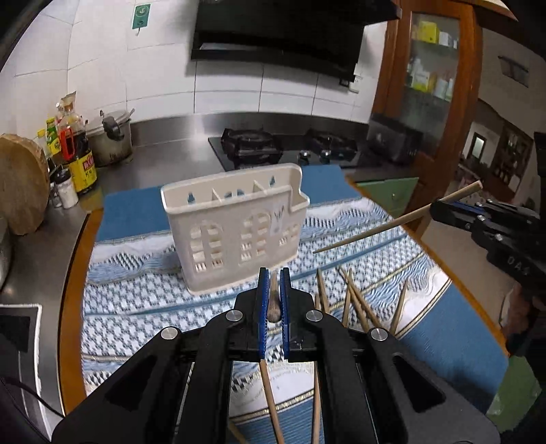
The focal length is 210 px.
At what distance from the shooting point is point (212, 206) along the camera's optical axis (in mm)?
203

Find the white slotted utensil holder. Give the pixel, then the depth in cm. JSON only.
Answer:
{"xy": [235, 225], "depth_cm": 23.5}

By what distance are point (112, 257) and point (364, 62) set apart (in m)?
1.553

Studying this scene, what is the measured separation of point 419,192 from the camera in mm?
1074

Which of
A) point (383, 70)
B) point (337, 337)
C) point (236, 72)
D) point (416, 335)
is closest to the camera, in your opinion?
point (337, 337)

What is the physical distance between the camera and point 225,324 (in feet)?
0.224

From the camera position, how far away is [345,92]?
1085 millimetres

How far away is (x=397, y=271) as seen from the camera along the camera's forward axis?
0.352 metres

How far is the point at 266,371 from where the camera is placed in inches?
7.96

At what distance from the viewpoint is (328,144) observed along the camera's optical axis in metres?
0.942

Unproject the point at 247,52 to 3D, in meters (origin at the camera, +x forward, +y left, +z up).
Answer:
(0.708, 0.123, 0.744)

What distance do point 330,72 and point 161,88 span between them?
856 millimetres

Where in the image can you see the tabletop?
(75, 273)

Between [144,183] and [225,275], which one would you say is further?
[144,183]

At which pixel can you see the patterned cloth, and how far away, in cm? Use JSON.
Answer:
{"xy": [137, 301], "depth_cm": 23.9}

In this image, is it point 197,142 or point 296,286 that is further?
point 197,142

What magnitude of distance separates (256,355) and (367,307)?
27.8 centimetres

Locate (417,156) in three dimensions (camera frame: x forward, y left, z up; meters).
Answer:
(1.016, -0.858, 0.387)

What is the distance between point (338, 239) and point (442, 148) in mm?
1067

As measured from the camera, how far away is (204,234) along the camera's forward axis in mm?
221

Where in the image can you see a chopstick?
(273, 301)
